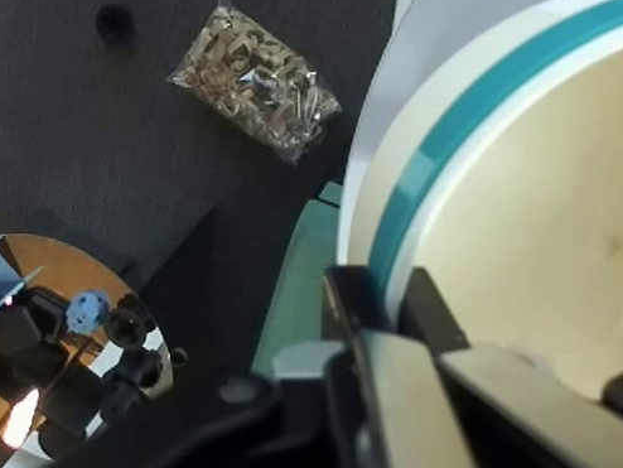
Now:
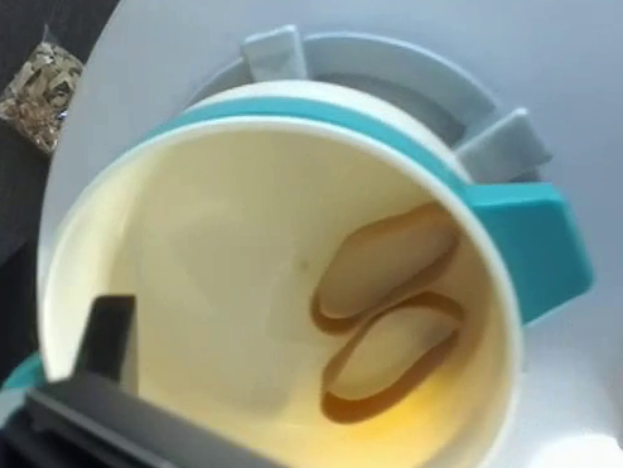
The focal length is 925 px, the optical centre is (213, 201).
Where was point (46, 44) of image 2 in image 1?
[221, 9]
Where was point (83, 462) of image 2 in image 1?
on the gripper
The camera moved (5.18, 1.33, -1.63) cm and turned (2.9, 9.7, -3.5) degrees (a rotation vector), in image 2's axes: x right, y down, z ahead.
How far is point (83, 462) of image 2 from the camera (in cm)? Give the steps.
Same point in image 1: it moves with the camera, so can't triangulate
Depth: about 10.9 cm
